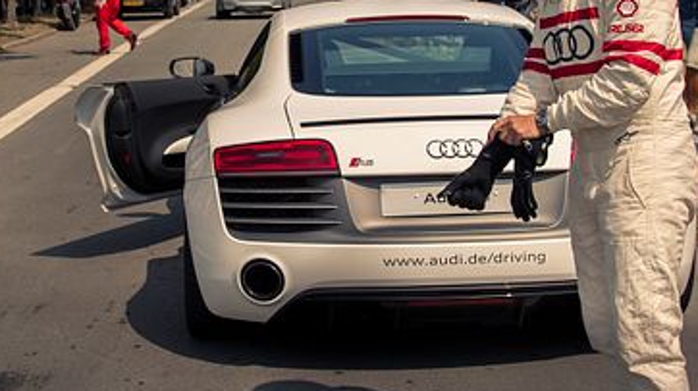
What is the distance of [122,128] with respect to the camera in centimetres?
757

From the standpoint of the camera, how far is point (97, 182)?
1087 cm

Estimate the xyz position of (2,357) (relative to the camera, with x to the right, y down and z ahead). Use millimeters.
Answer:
(-1449, 680, 5958)

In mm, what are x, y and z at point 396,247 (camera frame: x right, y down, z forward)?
(174, 193, 5392)

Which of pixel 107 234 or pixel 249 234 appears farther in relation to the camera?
pixel 107 234

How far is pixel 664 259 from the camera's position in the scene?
392 cm

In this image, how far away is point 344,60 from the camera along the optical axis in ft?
21.0

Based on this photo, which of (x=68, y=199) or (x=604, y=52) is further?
(x=68, y=199)

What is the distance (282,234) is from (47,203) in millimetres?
4777

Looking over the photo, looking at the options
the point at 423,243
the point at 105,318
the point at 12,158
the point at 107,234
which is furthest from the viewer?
the point at 12,158

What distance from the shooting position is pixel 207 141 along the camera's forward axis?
19.2ft

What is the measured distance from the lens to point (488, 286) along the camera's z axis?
17.8 ft

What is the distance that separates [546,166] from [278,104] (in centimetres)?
114

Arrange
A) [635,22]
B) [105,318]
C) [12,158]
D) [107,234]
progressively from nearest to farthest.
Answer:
[635,22]
[105,318]
[107,234]
[12,158]

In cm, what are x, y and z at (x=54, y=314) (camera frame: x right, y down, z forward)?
(-138, 56, 671)

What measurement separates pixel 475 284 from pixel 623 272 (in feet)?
4.93

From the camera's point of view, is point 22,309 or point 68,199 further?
point 68,199

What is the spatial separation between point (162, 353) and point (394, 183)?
4.33ft

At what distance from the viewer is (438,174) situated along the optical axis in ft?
17.7

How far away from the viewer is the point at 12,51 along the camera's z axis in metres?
28.3

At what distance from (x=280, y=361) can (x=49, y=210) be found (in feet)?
13.7

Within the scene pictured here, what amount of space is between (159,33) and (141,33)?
727 millimetres

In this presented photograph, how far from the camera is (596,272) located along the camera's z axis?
4.08 metres
